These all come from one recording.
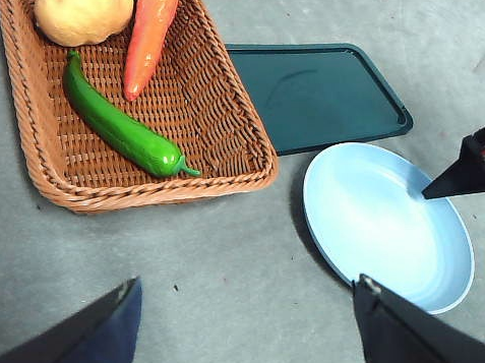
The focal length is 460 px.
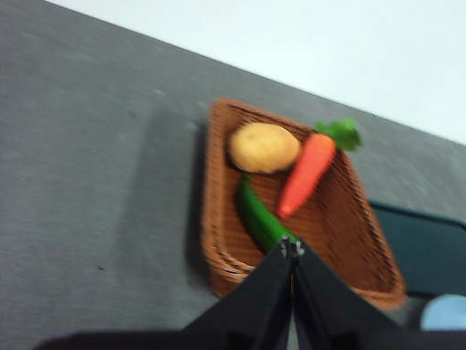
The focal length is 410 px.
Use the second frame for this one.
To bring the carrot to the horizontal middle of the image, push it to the left.
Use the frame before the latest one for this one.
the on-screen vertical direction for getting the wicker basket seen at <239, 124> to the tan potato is up
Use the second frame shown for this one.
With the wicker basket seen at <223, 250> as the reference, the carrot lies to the right in the picture.
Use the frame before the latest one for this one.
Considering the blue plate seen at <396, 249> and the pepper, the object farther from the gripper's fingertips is the blue plate.
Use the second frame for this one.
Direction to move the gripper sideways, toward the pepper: left.
